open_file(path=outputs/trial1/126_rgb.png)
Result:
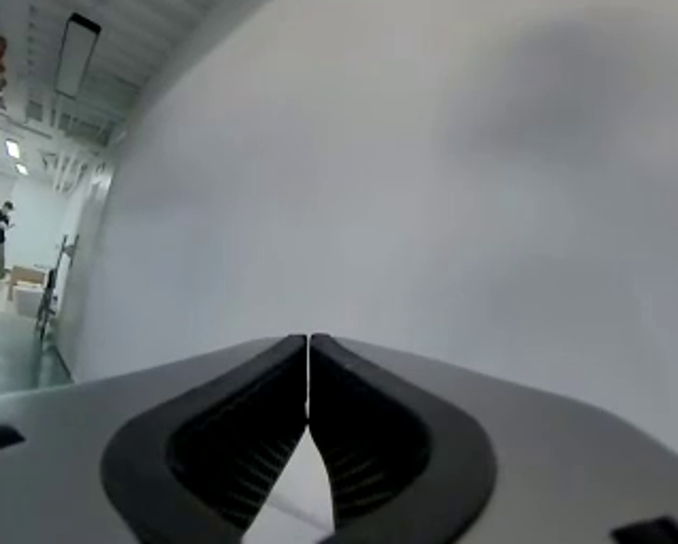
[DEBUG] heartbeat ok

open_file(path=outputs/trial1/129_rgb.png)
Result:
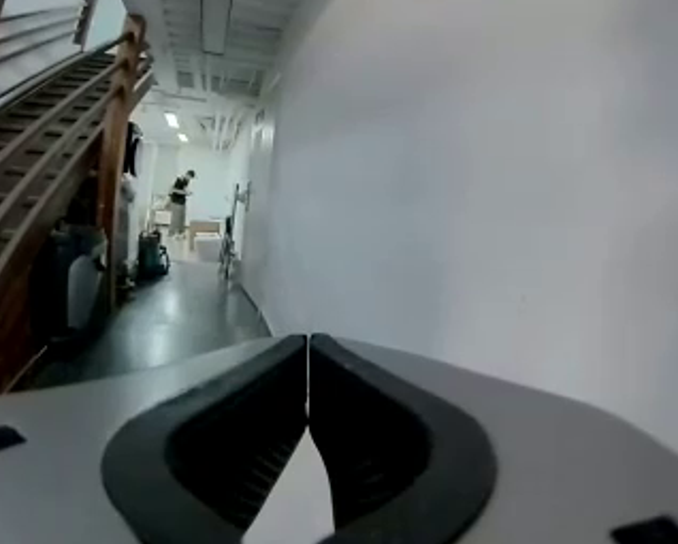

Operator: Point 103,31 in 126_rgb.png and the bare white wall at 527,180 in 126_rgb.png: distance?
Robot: Approximately 2567 mm.
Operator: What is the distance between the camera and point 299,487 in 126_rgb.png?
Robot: Approximately 499 mm.
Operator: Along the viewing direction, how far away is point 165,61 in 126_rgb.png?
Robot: Approximately 1788 mm.
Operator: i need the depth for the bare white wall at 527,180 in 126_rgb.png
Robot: Approximately 335 mm.
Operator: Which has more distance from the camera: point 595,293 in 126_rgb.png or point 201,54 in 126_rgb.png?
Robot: Point 201,54 in 126_rgb.png.
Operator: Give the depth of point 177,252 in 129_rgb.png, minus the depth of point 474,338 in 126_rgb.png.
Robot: 3350 mm.
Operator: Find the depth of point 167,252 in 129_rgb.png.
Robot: Approximately 3466 mm.
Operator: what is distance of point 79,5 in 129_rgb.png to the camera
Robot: Approximately 2393 mm.
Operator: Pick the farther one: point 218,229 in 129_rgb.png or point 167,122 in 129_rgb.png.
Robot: Point 218,229 in 129_rgb.png.
